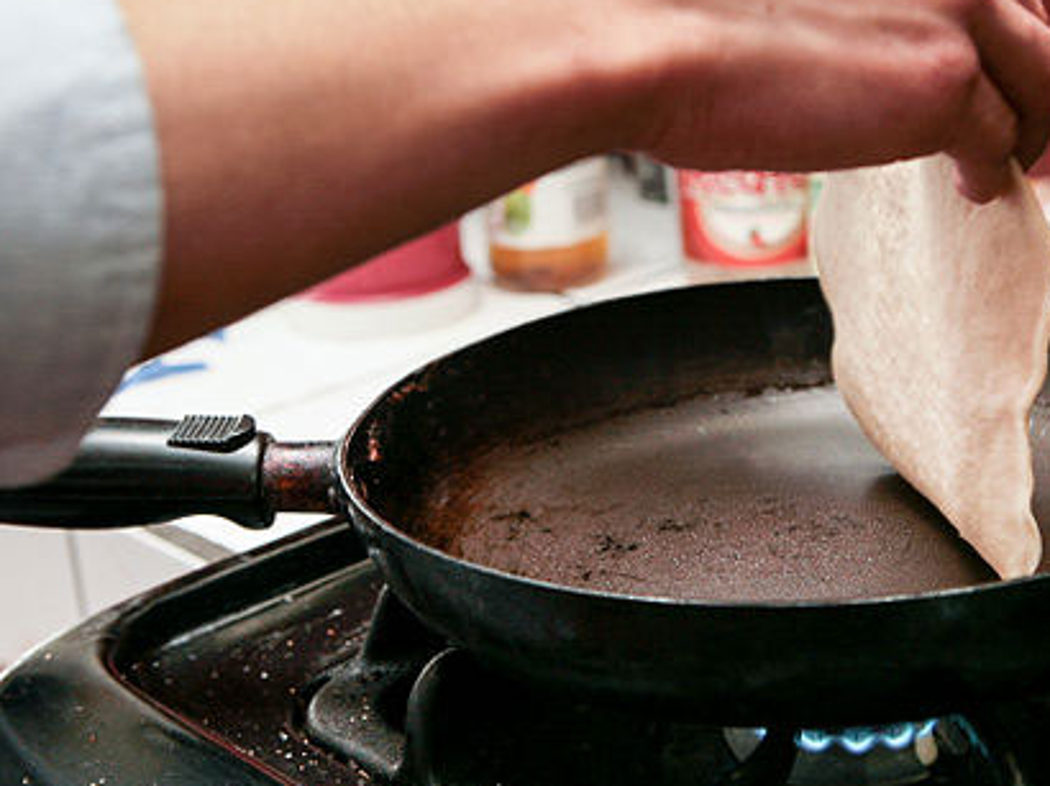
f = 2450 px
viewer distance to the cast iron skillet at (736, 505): 74.1 centimetres.
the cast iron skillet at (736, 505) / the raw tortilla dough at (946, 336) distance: 9.0 centimetres.
